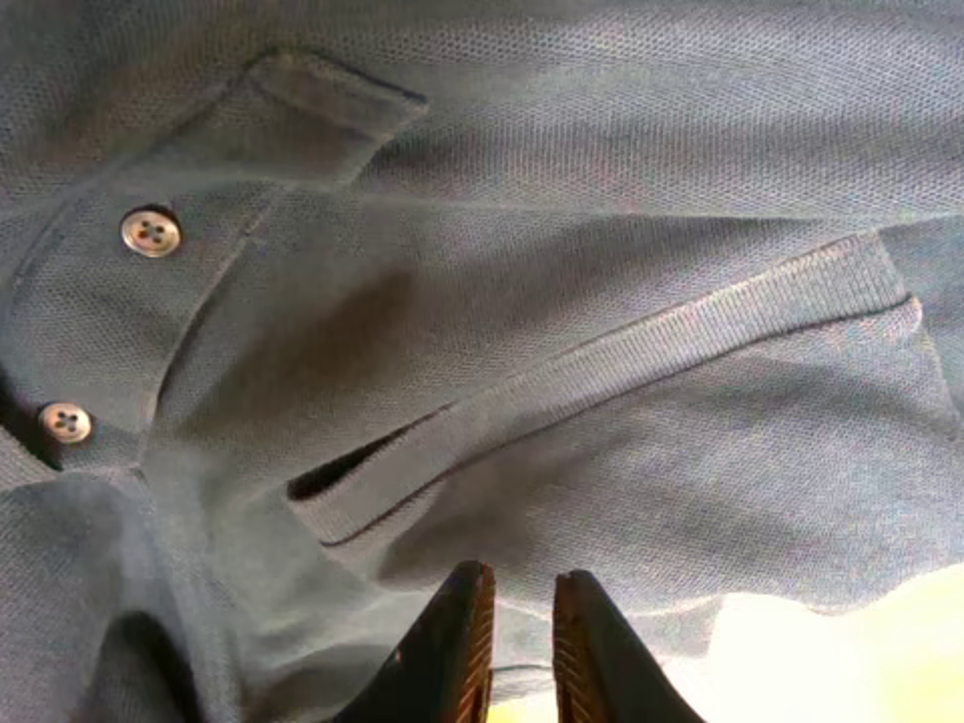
- With respect to the button near (139, 221), does a rightward slide of the gripper in the camera image move it toward it or away from it? Format: JSON
- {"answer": "away from it"}
- Counting pixel columns from the left edge, does the shirt fabric near (657, 292) come after the middle column? Format: JSON
- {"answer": "yes"}
